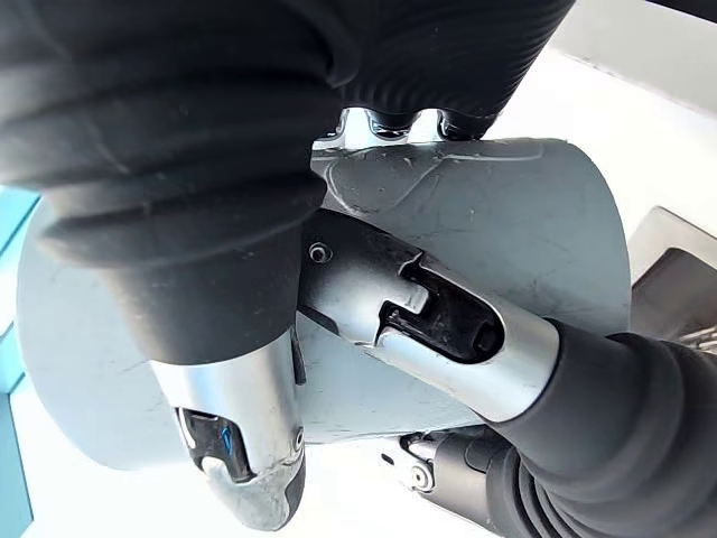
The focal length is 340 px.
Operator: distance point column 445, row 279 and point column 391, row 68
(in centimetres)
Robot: 4.5 centimetres.
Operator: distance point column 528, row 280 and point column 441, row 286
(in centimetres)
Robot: 5.0 centimetres.
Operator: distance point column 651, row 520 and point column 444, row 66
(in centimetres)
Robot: 12.8 centimetres.
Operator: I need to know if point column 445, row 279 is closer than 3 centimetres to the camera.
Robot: No.
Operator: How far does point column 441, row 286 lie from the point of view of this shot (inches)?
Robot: 3.1 inches.
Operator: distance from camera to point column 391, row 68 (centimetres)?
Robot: 6.6 centimetres.
